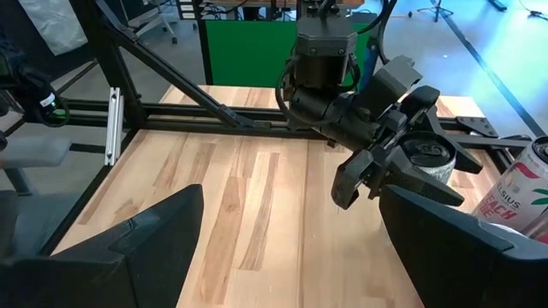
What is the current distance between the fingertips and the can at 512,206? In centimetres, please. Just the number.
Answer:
30.5
